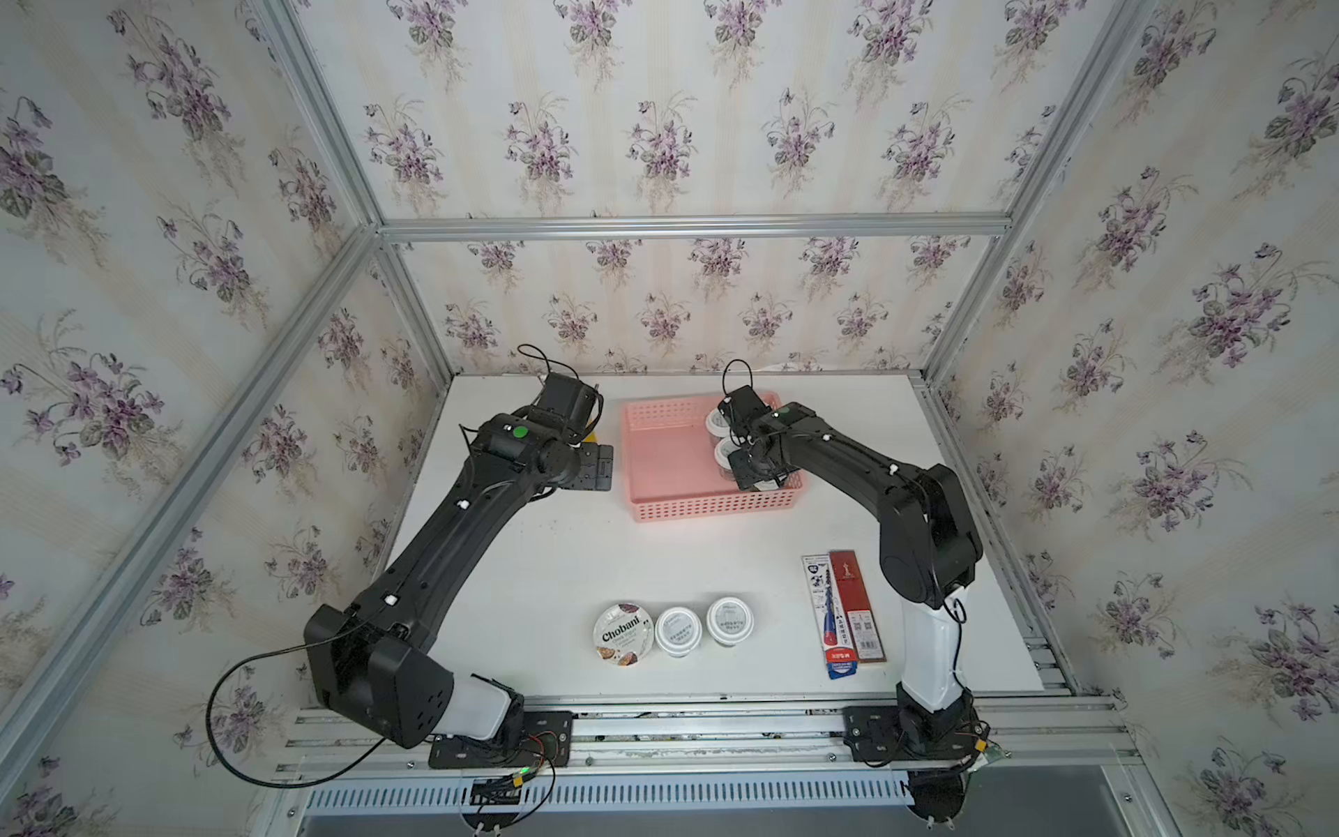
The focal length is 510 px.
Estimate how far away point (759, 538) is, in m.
0.970
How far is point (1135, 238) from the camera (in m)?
0.750
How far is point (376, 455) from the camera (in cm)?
99.3
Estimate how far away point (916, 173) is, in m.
0.924
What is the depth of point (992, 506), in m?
1.062
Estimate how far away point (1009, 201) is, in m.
0.950
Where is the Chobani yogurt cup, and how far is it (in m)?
(623, 634), 0.797 m
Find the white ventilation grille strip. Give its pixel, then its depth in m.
(823, 794), 0.712 m
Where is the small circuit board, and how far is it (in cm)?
(504, 789), 72.2 cm
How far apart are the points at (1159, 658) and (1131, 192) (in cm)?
67.2
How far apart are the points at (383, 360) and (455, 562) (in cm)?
73.2
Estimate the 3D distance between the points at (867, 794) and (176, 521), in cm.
92.1
